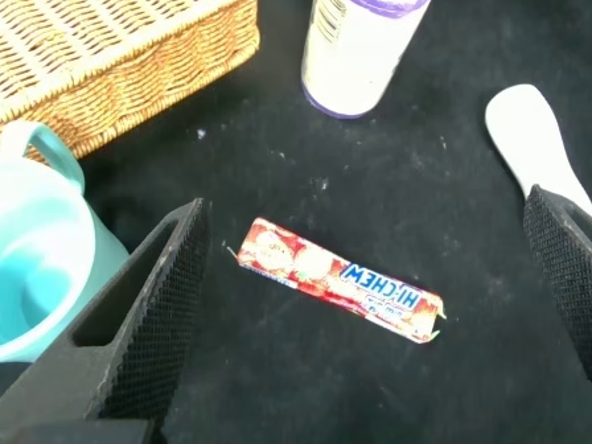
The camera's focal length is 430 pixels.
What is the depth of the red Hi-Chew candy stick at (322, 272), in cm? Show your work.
Actual span ≈ 12.4 cm
Edges: (244, 239), (433, 321)
Span in the image = √((433 - 244)² + (321 - 239)²) = 206 px
Distance = focal length × actual span / span in the image = 430 × 12.4 / 206 = 25.9 cm
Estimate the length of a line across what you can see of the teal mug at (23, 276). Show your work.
Actual span ≈ 9.9 cm
Edges: (23, 122), (23, 360)
Span in the image = 360 - 122 = 238 px
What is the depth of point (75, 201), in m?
0.169
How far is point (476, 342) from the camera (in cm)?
27.5
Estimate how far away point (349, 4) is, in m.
0.224
